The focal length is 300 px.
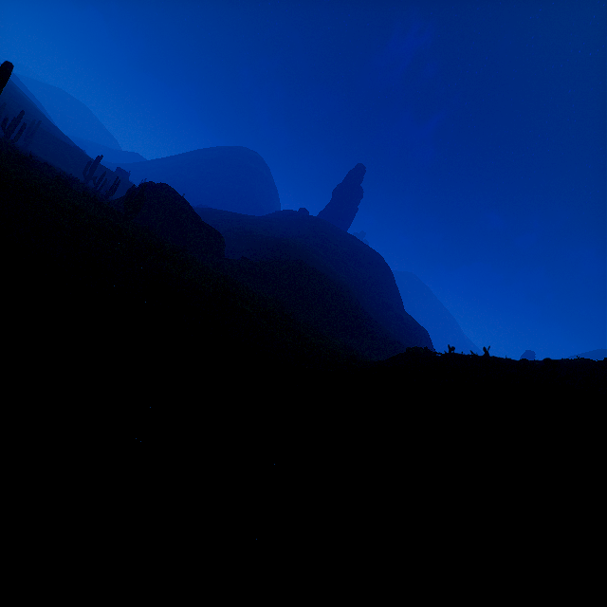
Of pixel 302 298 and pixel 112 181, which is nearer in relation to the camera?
pixel 302 298

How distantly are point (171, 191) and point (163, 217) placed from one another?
3.69m

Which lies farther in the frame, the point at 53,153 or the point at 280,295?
the point at 53,153

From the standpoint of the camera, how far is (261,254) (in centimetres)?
4603

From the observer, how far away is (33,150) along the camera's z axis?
52438mm

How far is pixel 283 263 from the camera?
132 ft

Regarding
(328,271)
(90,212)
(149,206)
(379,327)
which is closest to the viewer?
(90,212)

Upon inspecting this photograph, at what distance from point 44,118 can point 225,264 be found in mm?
79643

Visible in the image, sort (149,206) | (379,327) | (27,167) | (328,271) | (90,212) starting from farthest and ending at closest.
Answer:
(328,271) → (379,327) → (149,206) → (27,167) → (90,212)

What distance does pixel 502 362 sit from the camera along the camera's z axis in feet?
20.9

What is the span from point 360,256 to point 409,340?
26348mm

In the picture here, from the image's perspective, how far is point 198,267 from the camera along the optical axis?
18.9m

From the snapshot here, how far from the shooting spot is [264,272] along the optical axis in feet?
112

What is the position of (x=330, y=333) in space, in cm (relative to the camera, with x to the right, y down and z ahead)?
(268, 296, 3005)

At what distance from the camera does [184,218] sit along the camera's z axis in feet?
102

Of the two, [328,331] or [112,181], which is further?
[112,181]

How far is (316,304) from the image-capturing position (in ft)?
116

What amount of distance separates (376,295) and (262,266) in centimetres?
3706

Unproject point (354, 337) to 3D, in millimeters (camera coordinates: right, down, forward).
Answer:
(6175, 4098, 36938)

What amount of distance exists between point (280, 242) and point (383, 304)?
2698cm

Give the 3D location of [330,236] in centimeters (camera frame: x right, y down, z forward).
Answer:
(689, -1705, 7738)

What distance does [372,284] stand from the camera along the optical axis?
6906cm

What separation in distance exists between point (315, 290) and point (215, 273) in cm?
1855
